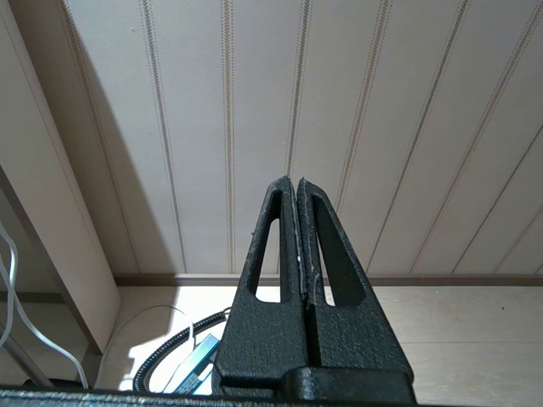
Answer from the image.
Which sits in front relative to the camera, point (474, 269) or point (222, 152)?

Point (222, 152)

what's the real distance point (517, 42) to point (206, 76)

Around 50.9 cm

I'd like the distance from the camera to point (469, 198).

Around 80.6 cm

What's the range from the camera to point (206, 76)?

Around 61.1 cm

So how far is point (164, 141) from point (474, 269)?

Around 84.9 cm

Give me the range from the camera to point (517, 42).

Around 59.1 cm

